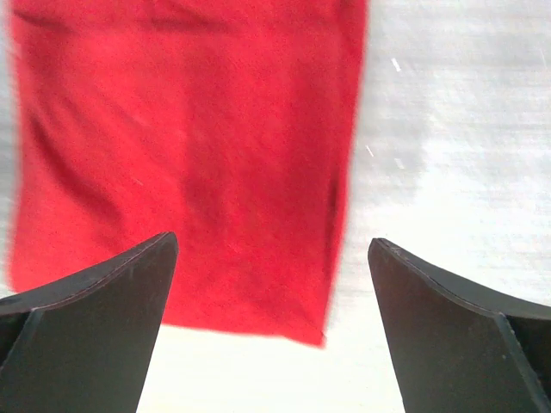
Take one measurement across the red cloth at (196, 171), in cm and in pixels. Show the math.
Actual span ≈ 23.1 cm
Opposite edges: (20, 170), (347, 172)
Apparent span = √((347 − 20)² + (172 − 170)²) = 327 px
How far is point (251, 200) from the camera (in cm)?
22.3
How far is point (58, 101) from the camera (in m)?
0.224
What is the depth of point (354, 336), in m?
0.242
